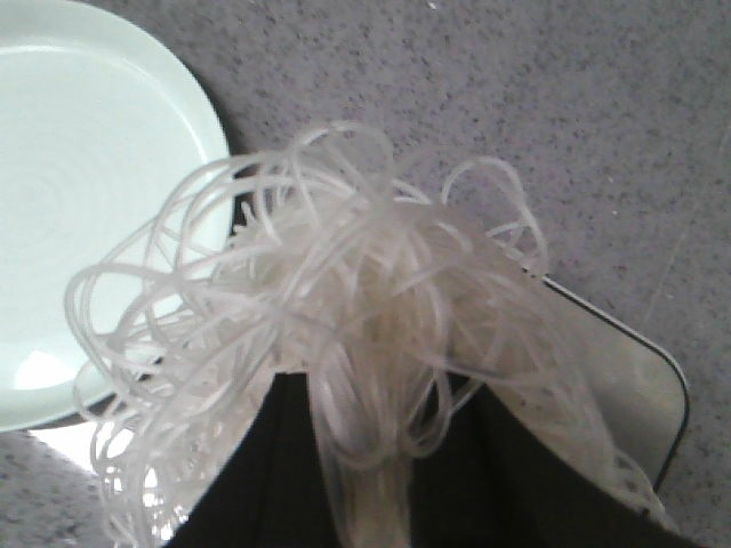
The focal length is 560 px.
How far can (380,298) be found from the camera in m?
0.119

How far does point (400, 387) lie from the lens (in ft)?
0.352

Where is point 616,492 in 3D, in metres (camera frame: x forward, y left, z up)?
(0.181, -0.081, -0.074)

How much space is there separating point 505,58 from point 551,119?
0.039 metres

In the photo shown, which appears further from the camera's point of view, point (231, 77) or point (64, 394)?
point (231, 77)

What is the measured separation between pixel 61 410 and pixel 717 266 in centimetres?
28.3

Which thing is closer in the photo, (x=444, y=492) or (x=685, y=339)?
(x=444, y=492)

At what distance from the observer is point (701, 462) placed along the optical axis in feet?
0.780

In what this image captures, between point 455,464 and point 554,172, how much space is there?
0.208 m

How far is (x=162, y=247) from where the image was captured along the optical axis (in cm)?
23.4

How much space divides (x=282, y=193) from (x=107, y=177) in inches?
5.03

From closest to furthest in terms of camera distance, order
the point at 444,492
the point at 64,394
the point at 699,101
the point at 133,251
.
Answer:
the point at 444,492 < the point at 64,394 < the point at 133,251 < the point at 699,101

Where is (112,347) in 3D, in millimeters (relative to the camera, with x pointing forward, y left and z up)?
(206, 91, -32)

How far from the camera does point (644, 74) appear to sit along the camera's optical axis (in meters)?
0.287

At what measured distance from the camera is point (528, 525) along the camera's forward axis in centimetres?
7.2

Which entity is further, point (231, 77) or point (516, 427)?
point (231, 77)

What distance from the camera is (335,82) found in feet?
0.895

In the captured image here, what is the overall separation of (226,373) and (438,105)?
188mm

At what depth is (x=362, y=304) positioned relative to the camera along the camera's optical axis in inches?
4.68

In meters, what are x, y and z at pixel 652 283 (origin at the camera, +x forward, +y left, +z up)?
(0.256, -0.131, -0.010)

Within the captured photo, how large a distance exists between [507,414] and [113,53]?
9.55 inches

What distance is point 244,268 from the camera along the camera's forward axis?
143 mm

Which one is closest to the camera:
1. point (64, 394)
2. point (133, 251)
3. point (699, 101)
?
point (64, 394)
